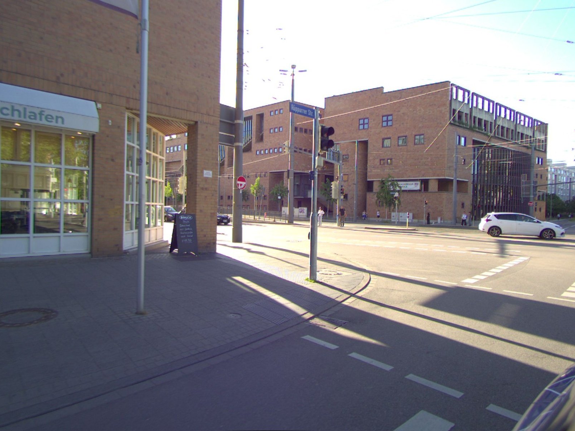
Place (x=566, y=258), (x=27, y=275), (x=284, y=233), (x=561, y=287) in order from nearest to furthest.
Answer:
1. (x=27, y=275)
2. (x=561, y=287)
3. (x=566, y=258)
4. (x=284, y=233)

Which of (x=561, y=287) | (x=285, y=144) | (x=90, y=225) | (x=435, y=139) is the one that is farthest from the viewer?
(x=435, y=139)

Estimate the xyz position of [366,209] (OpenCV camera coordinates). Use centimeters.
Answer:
(1379, -95, 6335)

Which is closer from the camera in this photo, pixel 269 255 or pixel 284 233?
pixel 269 255

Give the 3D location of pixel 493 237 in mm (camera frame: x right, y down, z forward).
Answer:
(11200, 1152, 19995)

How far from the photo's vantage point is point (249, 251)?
36.5ft

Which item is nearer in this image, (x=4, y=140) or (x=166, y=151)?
(x=4, y=140)

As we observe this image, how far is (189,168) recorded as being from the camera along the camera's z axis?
36.0ft

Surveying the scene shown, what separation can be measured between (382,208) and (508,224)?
36.9m

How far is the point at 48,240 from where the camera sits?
818cm

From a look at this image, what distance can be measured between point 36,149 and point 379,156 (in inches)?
2191

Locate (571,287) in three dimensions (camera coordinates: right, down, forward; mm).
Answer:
(5669, 1387, 7450)

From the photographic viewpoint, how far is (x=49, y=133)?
8.18m

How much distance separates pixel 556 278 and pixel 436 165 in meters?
49.1

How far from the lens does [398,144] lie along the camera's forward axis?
57246mm

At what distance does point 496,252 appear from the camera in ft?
43.7

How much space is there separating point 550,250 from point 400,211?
4340 cm

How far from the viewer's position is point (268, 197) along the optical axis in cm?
6957

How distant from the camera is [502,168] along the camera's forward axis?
5947cm

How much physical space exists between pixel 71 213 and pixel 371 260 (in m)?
8.37

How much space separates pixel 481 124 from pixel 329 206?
29115mm

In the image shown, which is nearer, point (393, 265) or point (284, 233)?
point (393, 265)

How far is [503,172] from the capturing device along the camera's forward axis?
5962 centimetres
